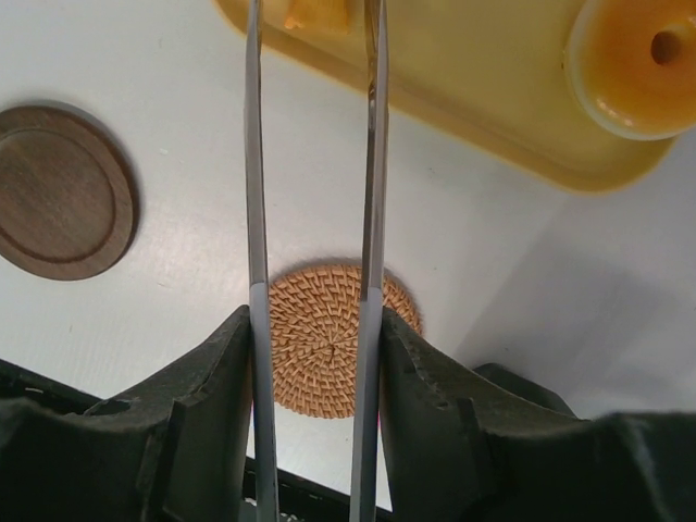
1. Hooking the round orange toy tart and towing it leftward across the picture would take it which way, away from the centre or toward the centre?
toward the centre
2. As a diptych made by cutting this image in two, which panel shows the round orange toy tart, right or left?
right
